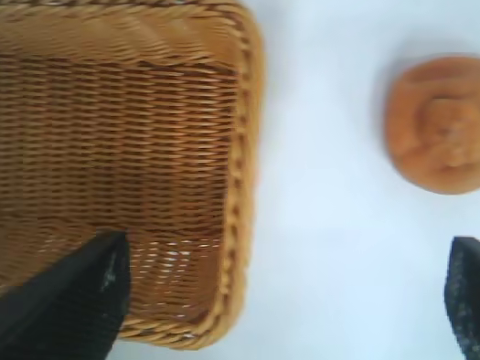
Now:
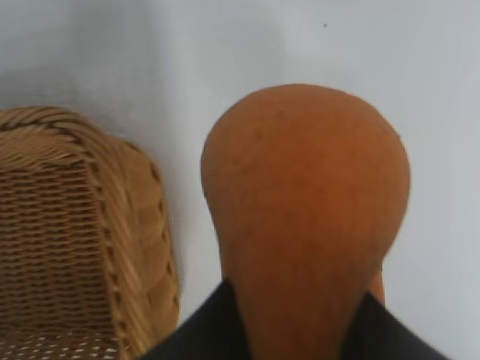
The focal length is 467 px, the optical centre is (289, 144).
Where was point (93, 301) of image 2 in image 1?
[165, 205]
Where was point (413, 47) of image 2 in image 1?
out of view
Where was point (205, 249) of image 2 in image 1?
[285, 168]
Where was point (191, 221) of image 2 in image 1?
[276, 140]
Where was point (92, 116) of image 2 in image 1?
hidden
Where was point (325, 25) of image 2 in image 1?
out of view
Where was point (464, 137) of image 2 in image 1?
out of view
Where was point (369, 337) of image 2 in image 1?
on the gripper
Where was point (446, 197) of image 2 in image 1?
out of view
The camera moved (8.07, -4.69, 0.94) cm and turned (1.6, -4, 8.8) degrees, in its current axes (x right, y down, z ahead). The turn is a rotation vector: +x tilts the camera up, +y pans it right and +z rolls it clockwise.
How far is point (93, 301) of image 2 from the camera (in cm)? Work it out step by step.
Same point in image 1: (165, 205)
Lens distortion: small
Without the rotation = (165, 205) rotated by (-1.6, 4, -8.8) degrees = (210, 233)
Disparity in x = 210 - 93 = 117 px
Pixels from centre = 210 - 289 = -79 px
Depth = (focal length × move right - pixels from centre × move ahead) / disparity = (467 × 8.07 - (-79) × 0.94) / 117 = (3768.69 - (-74.26)) / 117 = 3842.95 / 117 = 32.8 cm
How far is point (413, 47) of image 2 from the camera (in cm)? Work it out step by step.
Same point in image 1: out of view, so can't triangulate
Depth ≈ 27.9 cm
